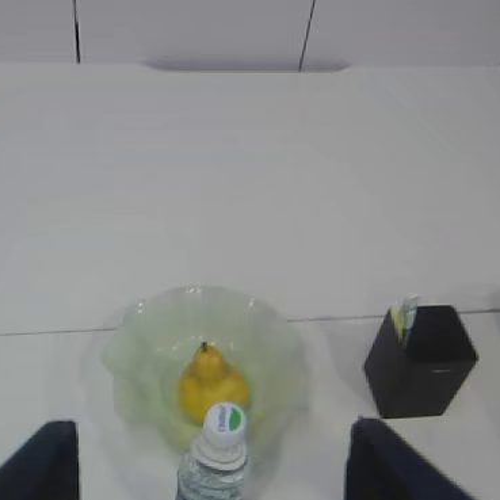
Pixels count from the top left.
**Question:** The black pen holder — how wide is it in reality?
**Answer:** 129 mm

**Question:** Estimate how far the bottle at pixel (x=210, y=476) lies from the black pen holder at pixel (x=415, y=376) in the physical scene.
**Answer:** 255 mm

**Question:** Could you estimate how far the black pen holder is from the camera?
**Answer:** 671 mm

